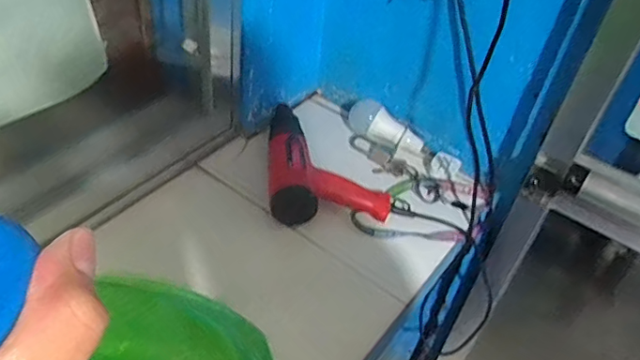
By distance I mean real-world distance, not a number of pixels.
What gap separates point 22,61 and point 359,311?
0.545 m

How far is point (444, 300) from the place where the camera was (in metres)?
1.116

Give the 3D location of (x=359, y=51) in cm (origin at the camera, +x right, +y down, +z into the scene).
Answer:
(7.1, -23.1, 97.2)

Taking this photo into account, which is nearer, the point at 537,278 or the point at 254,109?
the point at 254,109

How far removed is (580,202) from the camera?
0.734 metres

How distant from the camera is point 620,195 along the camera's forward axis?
0.679 m

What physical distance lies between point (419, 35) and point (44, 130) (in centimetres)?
63.8

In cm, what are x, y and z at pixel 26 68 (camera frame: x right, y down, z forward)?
(-31.7, -12.0, 58.8)

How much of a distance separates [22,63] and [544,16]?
63.2 centimetres

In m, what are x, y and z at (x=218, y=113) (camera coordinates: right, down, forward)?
(-0.169, -0.110, 0.902)

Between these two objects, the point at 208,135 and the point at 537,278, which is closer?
the point at 208,135

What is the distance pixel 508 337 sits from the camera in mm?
1699

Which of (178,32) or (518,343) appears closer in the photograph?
(178,32)

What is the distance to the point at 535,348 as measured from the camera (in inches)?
65.46

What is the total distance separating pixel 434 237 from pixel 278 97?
379 mm

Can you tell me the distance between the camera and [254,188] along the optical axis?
869 mm

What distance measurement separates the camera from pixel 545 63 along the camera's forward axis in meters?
0.758

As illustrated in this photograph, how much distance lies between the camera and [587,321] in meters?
1.625

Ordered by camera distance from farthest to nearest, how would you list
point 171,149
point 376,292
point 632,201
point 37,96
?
point 171,149
point 376,292
point 632,201
point 37,96

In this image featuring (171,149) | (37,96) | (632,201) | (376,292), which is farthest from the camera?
(171,149)

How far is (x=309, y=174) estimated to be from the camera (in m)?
0.833

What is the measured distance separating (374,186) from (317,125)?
18.4 cm

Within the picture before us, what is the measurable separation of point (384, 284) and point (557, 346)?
1142 mm
